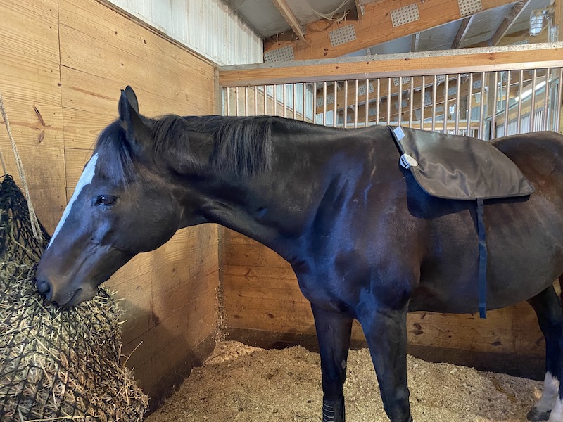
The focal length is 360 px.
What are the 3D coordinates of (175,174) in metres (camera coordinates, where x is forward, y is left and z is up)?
(1.05, 0.31, 0.10)

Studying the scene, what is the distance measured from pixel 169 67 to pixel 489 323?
2339mm

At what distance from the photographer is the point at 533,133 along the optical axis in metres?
1.46

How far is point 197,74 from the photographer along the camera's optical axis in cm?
217

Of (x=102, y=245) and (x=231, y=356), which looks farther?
(x=231, y=356)

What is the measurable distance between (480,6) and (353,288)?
10.4 ft

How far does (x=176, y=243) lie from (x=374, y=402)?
1.35m

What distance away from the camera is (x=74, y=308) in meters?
0.98

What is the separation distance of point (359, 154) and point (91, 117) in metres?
1.04

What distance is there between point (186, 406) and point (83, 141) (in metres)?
1.38

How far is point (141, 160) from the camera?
3.29 feet

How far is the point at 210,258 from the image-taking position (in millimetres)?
2383

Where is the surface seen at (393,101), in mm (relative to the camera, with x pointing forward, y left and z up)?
(6770, -2087, 2048)

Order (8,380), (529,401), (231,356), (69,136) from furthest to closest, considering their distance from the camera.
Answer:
(231,356), (529,401), (69,136), (8,380)

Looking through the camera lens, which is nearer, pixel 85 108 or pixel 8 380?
pixel 8 380

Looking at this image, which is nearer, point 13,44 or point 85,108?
point 13,44

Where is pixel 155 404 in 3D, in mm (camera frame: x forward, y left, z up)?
(1812, 633, -971)

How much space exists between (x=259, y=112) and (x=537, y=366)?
8.64ft

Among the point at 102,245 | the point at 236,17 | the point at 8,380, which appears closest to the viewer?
the point at 8,380

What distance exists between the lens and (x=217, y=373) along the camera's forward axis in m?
2.16

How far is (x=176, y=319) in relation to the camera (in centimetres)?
201

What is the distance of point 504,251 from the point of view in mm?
1215

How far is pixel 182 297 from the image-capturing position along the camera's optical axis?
6.81 ft
